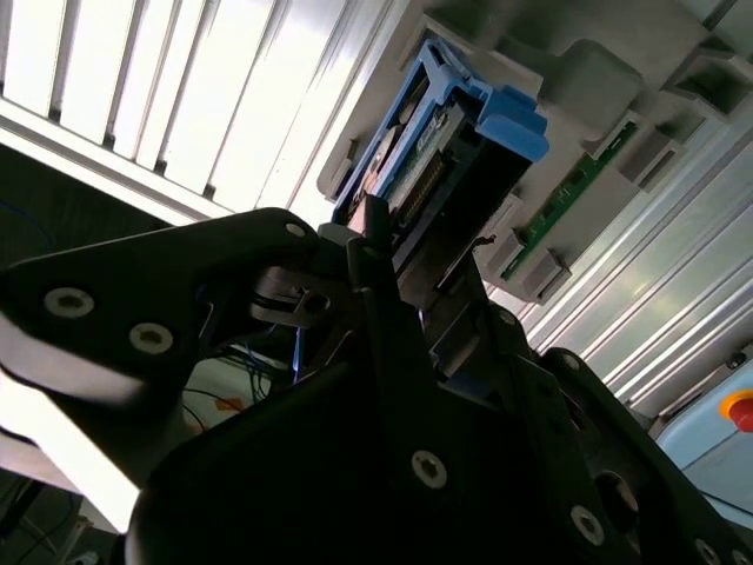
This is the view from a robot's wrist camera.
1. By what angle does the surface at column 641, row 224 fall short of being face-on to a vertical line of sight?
Approximately 0 degrees.
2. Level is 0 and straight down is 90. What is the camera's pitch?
Approximately 57 degrees.
